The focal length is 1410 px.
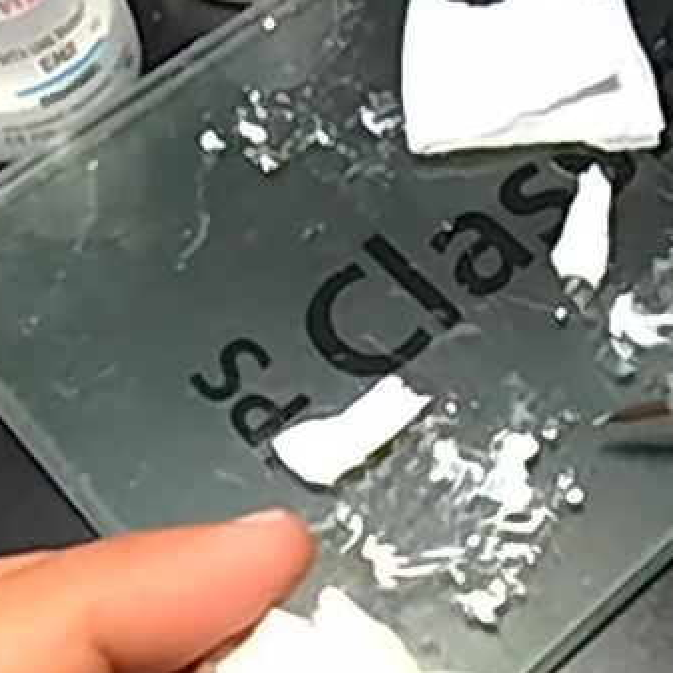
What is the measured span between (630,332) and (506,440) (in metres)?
0.033

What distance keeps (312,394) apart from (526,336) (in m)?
0.043

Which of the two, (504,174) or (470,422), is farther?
(504,174)

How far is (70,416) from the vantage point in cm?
27.7

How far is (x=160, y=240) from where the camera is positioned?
0.968ft

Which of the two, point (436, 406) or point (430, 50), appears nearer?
point (436, 406)

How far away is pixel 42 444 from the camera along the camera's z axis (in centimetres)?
27.5

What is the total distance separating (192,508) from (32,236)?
7.0cm

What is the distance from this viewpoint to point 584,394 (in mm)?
265

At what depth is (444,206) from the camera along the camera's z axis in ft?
0.961

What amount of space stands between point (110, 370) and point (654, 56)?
0.133 metres

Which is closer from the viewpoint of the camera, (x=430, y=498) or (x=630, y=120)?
(x=430, y=498)

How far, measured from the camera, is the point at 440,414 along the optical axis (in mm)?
265

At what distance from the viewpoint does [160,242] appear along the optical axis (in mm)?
295

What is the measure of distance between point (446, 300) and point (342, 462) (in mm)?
42

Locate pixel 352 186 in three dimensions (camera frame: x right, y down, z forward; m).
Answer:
(0.003, -0.031, 0.293)

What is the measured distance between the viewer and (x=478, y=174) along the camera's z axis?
0.294 m

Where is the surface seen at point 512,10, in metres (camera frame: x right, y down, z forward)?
(0.037, -0.069, 0.299)

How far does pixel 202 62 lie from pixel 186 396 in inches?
3.11

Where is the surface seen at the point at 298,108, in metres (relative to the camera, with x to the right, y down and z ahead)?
(-0.008, -0.048, 0.300)

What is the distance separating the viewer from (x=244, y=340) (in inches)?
11.13
